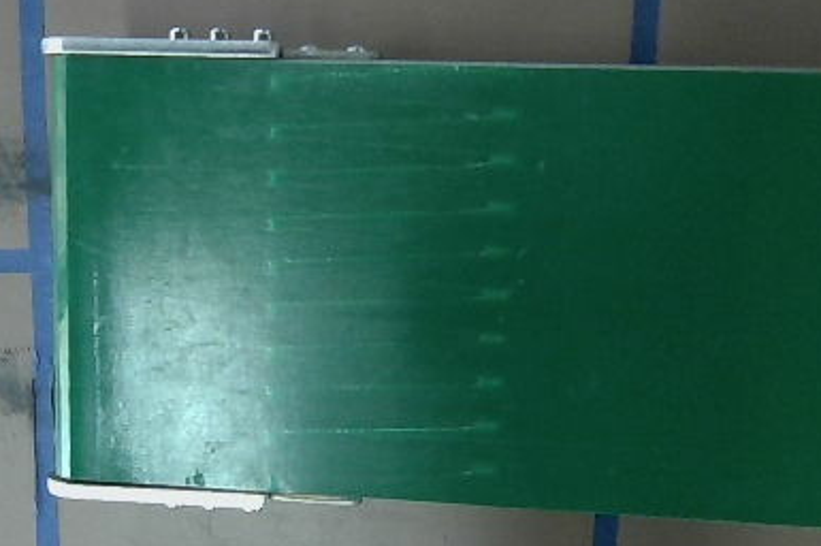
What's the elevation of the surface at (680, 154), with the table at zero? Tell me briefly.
The surface at (680, 154) is 2.6 inches above the table.

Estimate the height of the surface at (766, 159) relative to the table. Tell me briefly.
Measured up from the table, the surface at (766, 159) is at 2.6 inches.

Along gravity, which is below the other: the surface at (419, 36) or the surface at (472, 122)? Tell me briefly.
The one that's lower is the surface at (419, 36).

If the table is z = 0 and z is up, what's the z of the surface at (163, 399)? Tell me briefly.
The surface at (163, 399) is 2.7 inches above the table.

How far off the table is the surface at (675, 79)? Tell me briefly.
Relative to the table, the height of the surface at (675, 79) is 2.6 inches.

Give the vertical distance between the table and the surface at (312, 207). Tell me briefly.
The surface at (312, 207) is 2.6 inches above the table.

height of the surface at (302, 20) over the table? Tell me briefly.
Measured up from the table, the surface at (302, 20) is at 0.0 inches.

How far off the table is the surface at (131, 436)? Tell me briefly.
Relative to the table, the height of the surface at (131, 436) is 2.7 inches.

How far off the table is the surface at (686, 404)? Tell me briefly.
The surface at (686, 404) is 2.7 inches above the table.

